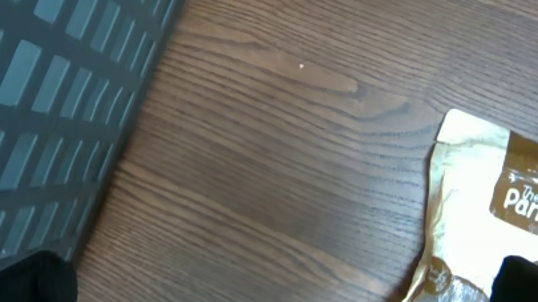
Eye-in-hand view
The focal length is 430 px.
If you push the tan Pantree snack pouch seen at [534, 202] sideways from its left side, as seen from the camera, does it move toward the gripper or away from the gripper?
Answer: Away from the gripper
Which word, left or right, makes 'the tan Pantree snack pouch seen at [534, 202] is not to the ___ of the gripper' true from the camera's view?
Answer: Left
